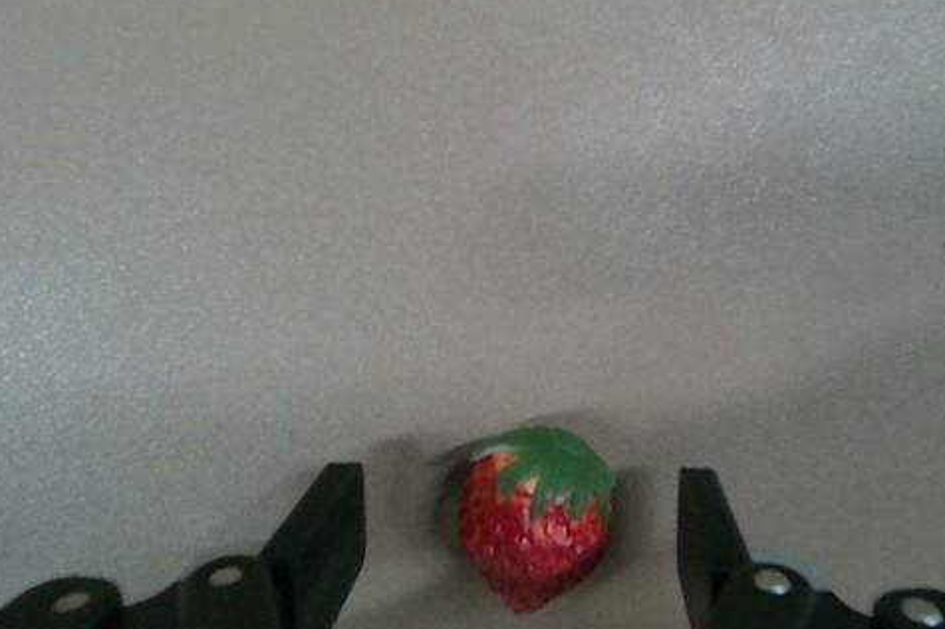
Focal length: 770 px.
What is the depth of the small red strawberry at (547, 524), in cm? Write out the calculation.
Actual size ≈ 3.2 cm
Endpoints: (489, 440), (584, 577)
Size in the image = √((584 − 489)² + (577 − 440)²) = 167 px
Depth = focal length × actual size ÷ size in the image = 770 × 3.2 ÷ 167 = 14.8 cm
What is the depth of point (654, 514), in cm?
17.1
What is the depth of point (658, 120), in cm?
17.7
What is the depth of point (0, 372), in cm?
15.5
